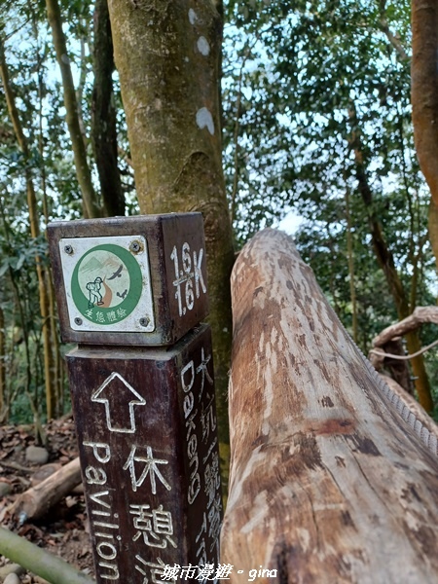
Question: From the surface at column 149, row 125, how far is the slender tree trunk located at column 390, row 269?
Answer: approx. 321.8 centimeters

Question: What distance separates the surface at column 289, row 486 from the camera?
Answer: approx. 68.1 centimeters

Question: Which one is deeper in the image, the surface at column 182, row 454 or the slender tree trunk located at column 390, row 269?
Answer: the slender tree trunk located at column 390, row 269

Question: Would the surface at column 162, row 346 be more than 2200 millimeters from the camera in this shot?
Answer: no

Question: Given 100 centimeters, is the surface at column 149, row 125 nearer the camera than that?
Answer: no

